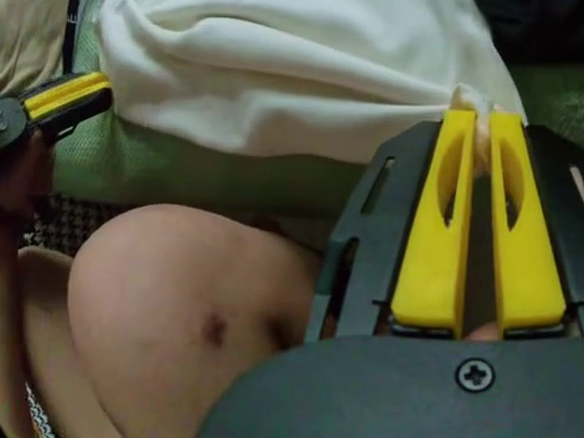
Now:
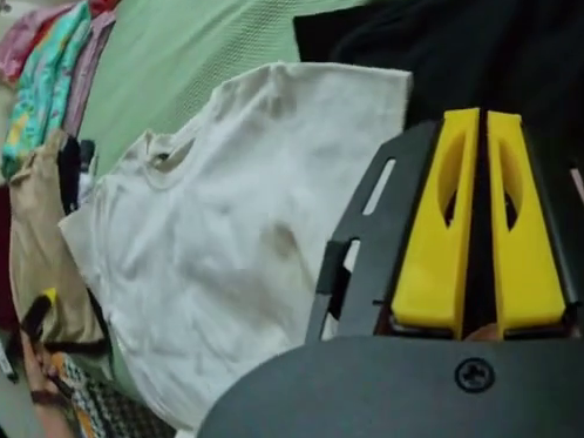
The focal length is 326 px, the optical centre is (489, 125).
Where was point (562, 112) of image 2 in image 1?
out of view
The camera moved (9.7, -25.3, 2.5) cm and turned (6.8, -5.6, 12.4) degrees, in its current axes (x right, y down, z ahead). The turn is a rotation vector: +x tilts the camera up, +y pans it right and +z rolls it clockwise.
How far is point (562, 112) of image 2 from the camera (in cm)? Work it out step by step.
Same point in image 1: out of view, so can't triangulate
Estimated depth ≈ 23.3 cm
